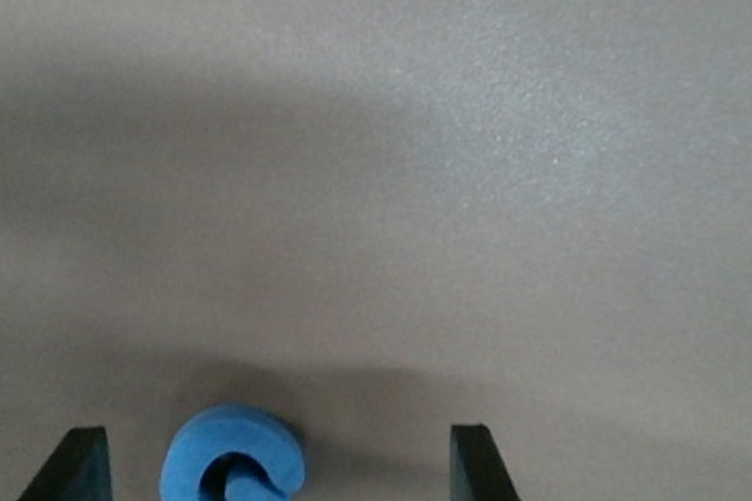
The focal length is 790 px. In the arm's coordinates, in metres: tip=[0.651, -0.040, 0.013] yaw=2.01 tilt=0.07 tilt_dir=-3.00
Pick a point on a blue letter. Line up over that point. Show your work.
Blue letter: at (229, 481)
Going straight down, the gripper lands at: (281, 432)
Gap right in the picture ≈ -0.011 m
Gap up in the picture ≈ -0.011 m
Picture right, in the arm's axes = (cos(yaw), sin(yaw)) = (cos(2.01), sin(2.01)) = (-0.425, 0.905)
Picture up, in the arm's axes = (-sin(yaw), cos(yaw)) = (-0.905, -0.425)
Move = gap right × picture right + gap up × picture up = -0.011 × (-0.425, 0.905) + (-0.011) × (-0.905, -0.425) = (0.015, -0.005) m
Goal = tip + move = (0.651, -0.040) + (0.015, -0.005) = (0.666, -0.045) m
Distance to move = √(0.015² + (-0.005)²) = 0.016 m
Lined up before moving (within 0.02 m)? 0.016 < 0.02, so yes
